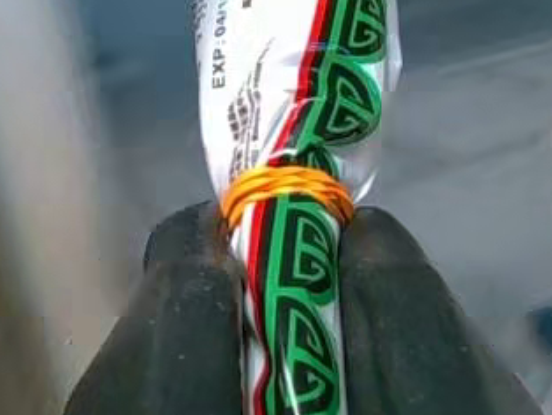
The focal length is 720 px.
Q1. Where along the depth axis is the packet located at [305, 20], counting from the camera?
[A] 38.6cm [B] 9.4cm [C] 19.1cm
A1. [B]

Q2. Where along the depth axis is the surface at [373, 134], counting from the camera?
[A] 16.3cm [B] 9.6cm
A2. [B]

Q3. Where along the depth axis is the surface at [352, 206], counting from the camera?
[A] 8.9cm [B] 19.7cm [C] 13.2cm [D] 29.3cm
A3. [A]

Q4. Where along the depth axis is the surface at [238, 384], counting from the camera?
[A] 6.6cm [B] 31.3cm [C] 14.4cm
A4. [A]

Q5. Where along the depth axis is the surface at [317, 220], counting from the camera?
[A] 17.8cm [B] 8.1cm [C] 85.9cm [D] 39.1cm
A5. [B]

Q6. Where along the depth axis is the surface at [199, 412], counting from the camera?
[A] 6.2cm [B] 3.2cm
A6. [A]

